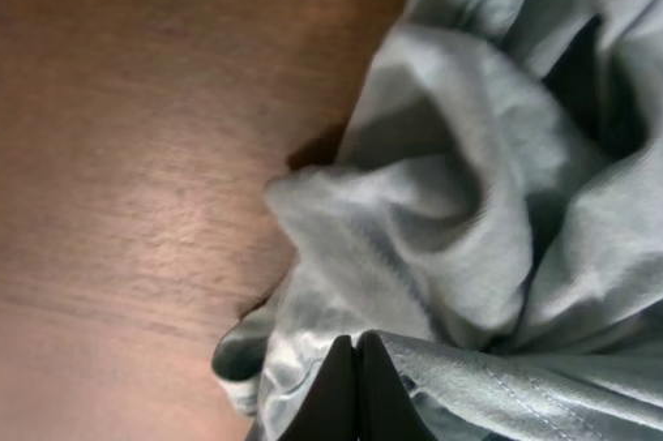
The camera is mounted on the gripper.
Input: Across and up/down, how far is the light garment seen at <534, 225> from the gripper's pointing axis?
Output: The gripper should go 42 millimetres right and 24 millimetres up.
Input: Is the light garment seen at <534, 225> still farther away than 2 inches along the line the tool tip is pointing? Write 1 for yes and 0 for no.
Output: 0
